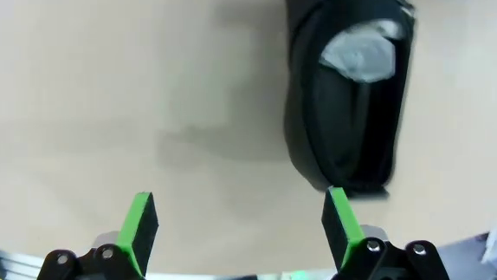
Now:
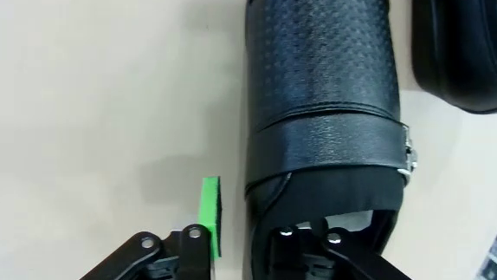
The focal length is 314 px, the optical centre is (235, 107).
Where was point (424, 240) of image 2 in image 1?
[453, 139]
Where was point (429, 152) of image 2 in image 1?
[440, 47]
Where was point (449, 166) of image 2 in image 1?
[463, 63]
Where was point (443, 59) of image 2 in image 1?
out of view
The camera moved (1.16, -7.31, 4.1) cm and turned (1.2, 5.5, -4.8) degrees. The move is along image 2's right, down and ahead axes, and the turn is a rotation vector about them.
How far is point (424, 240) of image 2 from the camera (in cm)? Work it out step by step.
Match in image 1: (453, 139)
Lens distortion: too large to triangulate
Depth by eye ≈ 25.0 cm
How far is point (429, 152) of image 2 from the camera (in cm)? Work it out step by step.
Match in image 1: (440, 47)
Lens distortion: too large to triangulate
Depth by eye ≈ 22.5 cm
